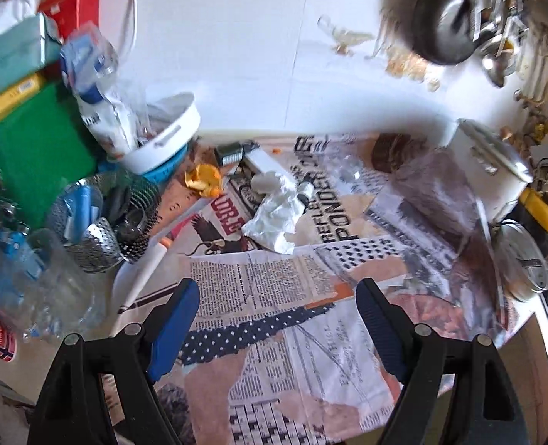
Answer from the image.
> Could you work out the distance between the spot at pixel x=271, y=228 and the spot at pixel x=348, y=294, in cm? Round it.
14
> Depth reading at the spot at pixel x=391, y=191, in cm? Round it.
46
> Length of the straight line joining the spot at pixel x=459, y=208 and the spot at pixel x=450, y=314, in cm? Round it.
23
